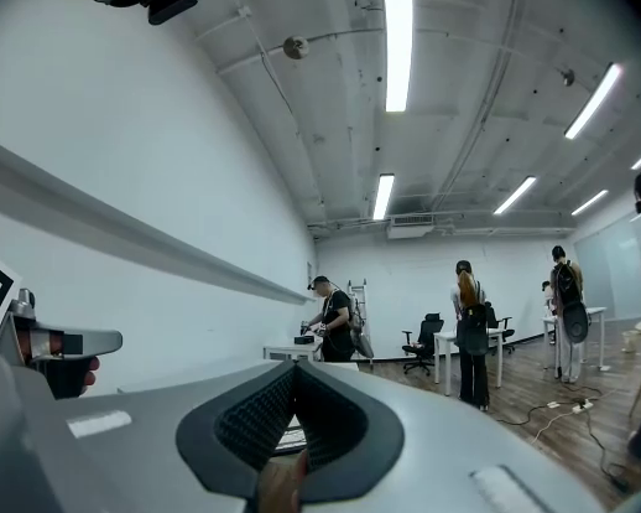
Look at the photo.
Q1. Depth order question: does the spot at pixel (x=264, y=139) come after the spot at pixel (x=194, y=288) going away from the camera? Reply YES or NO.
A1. YES

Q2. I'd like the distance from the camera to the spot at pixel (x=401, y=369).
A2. 9.6 feet

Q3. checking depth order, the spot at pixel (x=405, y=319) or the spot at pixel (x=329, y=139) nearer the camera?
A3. the spot at pixel (x=329, y=139)

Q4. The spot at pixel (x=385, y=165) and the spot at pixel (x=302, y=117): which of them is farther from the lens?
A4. the spot at pixel (x=385, y=165)

